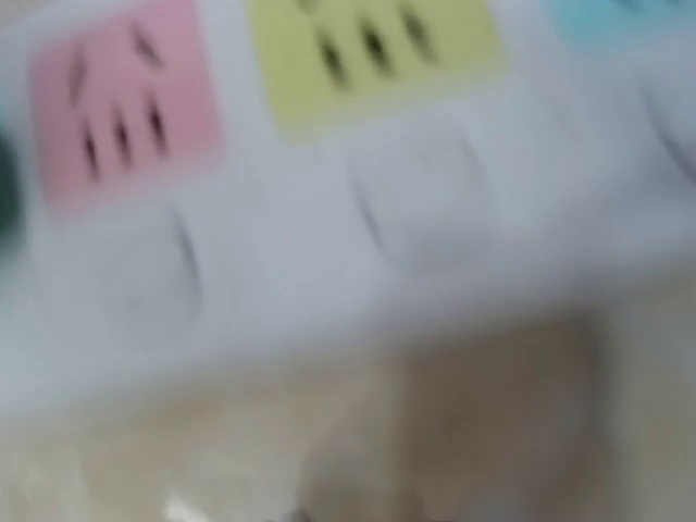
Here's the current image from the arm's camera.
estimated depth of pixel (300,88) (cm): 8
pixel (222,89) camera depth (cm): 8
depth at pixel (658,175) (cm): 7
